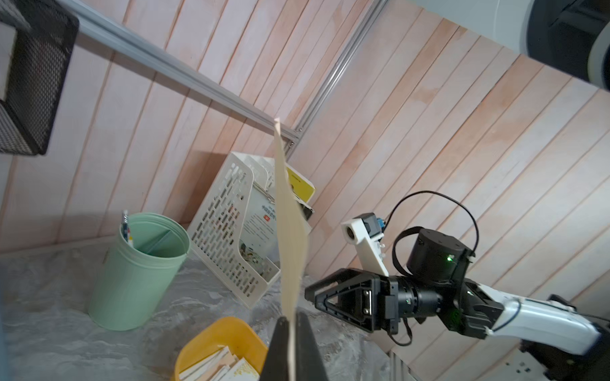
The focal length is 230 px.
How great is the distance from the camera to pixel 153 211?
54.3cm

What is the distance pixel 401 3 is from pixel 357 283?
34.24 inches

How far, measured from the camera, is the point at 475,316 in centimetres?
32.6

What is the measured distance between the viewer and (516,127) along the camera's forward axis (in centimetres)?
68.6

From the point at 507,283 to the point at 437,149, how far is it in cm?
42.3

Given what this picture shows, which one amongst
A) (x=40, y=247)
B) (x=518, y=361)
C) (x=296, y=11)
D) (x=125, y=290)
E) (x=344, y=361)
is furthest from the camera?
(x=344, y=361)

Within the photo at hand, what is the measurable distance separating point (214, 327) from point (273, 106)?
0.560 meters

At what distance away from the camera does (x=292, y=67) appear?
0.662 metres

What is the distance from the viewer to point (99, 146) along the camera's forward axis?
0.369 meters

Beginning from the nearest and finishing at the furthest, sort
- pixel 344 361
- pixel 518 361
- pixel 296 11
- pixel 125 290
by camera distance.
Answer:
pixel 125 290 < pixel 518 361 < pixel 296 11 < pixel 344 361

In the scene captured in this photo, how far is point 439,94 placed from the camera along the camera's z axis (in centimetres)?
74.6

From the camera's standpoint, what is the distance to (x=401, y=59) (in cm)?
77.5

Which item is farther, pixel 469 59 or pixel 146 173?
pixel 469 59

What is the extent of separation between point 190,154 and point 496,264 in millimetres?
920

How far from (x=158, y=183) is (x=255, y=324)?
38.6 cm

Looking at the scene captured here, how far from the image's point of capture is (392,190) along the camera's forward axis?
0.796 meters

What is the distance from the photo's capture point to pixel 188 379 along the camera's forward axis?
1.126 ft

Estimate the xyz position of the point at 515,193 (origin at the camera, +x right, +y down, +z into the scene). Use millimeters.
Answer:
(607, 7, 689)

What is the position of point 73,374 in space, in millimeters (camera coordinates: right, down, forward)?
(-307, 228, 275)

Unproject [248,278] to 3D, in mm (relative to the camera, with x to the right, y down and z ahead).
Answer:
(-138, 199, 536)

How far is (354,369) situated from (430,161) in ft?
2.037

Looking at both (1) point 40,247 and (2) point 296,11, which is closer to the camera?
(1) point 40,247

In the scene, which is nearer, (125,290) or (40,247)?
(125,290)
